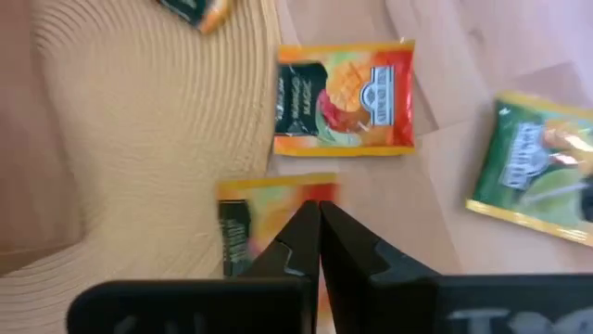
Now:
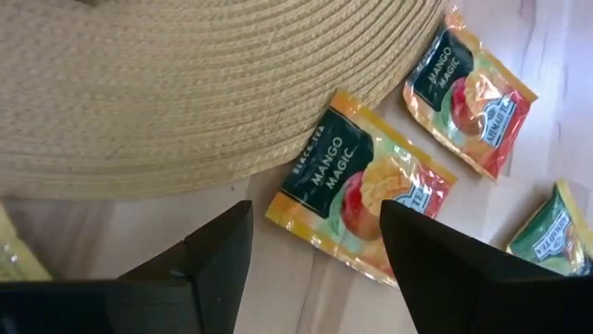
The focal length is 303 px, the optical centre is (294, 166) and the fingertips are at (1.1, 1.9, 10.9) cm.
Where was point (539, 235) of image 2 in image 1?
[503, 166]
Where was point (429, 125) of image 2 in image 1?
[317, 151]
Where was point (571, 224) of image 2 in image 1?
[544, 128]
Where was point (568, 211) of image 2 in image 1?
[534, 114]
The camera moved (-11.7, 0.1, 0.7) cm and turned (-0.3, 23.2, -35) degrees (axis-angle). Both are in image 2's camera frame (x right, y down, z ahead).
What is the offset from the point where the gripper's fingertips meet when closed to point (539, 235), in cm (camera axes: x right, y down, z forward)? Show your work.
Same point in image 1: (503, 166)
Lens distortion: small
With the camera's turn undone = (503, 166) rotated by (0.3, -23.2, 35) degrees = (331, 233)
Parallax in x = 331 - 539 = -208 px
Pixels from centre = 331 - 294 = 37 px
Depth = (focal length × move right - pixels from centre × move ahead) / parallax = (303 × (-11.7) - 37 × 0.7) / (-208) = (-3545.1 - 25.9) / (-208) = -3571 / (-208) = 17.2 cm
Right of the camera ≈ 14.1 cm
Down from the camera ≈ 3.9 cm
From the fingertips = (right, down, depth) - fingertips = (14.1, 3.9, 17.2) - (1.1, 1.9, 10.9) = (13.0, 2.0, 6.3) cm
Between the fingers? no
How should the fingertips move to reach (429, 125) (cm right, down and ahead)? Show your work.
Same point in image 1: (317, 151)
Lens distortion: small
With the camera's turn undone = (317, 151) rotated by (0.3, -23.2, 35) degrees = (204, 127)
Parallax in x = 204 - 429 = -225 px
Pixels from centre = 204 - 294 = -90 px
Depth = (focal length × move right - pixels from centre × move ahead) / parallax = (303 × (-11.7) - (-90) × 0.7) / (-225) = (-3545.1 - (-63)) / (-225) = -3482.1 / (-225) = 15.5 cm
Right of the camera = (x - centre x) × depth / focal length = (429 - 294) × 15.5 / 303 = 6.9 cm
Down from the camera = (y - centre y) × depth / focal length = (125 - 166) × 15.5 / 303 = -2.1 cm
From the fingertips = (right, down, depth) - fingertips = (6.9, -2.1, 15.5) - (1.1, 1.9, 10.9) = (5.8, -4.0, 4.6) cm
Between the fingers? no
